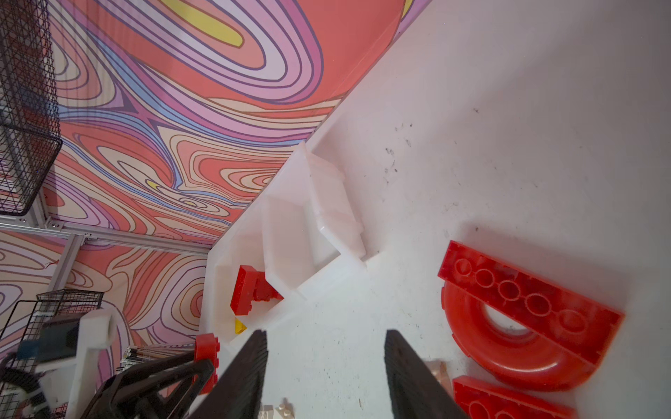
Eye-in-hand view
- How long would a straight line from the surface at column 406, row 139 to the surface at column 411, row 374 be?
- 267 mm
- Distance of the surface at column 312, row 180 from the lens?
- 293 mm
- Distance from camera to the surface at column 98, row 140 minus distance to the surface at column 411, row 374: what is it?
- 427 mm
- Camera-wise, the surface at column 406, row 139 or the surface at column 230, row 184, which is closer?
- The surface at column 406, row 139
